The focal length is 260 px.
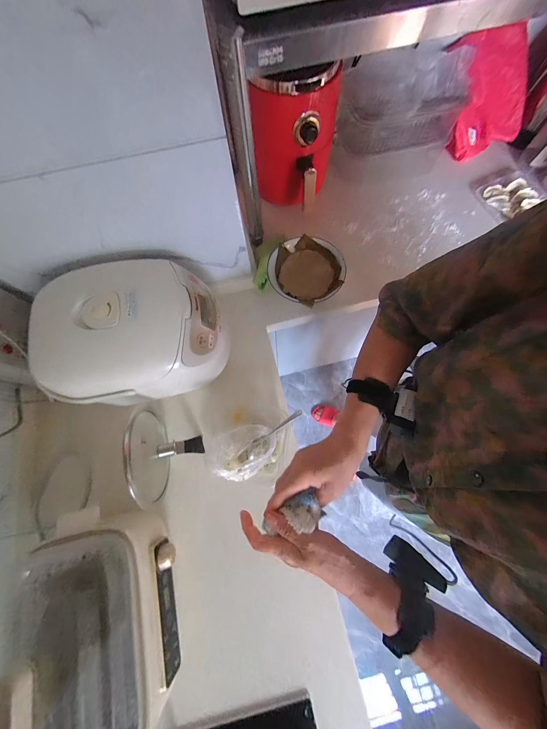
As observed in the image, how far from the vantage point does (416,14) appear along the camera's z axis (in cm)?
36.7

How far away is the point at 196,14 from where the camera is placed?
26.1 cm

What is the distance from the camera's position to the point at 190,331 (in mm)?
459

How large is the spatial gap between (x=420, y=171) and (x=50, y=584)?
126.4 cm

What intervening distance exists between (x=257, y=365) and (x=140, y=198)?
15.62 inches

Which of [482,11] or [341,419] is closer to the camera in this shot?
[341,419]

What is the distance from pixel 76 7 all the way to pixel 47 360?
429 mm

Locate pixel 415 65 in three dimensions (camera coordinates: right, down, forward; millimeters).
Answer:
(342, -719, 615)

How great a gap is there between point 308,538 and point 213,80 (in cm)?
57.0

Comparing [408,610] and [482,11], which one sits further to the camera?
[482,11]

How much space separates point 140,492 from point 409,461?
1.464ft

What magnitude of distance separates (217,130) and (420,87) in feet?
2.045

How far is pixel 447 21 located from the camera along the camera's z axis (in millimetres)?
387

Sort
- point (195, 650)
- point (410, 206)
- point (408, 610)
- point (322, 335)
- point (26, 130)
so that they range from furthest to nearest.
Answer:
1. point (322, 335)
2. point (410, 206)
3. point (195, 650)
4. point (26, 130)
5. point (408, 610)

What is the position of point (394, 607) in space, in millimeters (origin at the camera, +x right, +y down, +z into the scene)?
(136, 273, 287)

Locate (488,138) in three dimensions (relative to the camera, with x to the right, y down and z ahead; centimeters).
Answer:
(65.8, -69.1, 78.0)

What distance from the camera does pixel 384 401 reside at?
0.367 meters

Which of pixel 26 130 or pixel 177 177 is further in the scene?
pixel 177 177

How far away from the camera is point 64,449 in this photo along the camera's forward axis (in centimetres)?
66.6

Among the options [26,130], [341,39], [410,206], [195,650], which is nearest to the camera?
[26,130]

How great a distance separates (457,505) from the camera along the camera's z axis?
0.876 feet

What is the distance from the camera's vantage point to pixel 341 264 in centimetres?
65.2

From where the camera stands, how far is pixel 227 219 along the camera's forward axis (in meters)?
0.517
